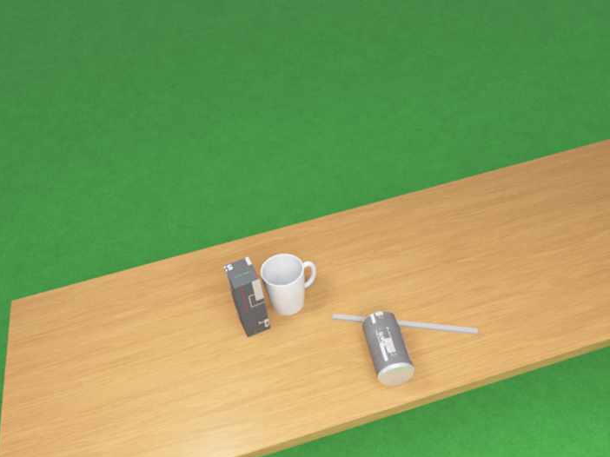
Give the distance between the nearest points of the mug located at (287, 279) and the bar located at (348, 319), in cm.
6.6 centimeters
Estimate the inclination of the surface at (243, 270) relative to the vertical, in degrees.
90°
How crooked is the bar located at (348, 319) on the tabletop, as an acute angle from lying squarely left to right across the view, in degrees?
11°
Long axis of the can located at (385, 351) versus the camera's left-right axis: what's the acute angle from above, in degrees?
80°
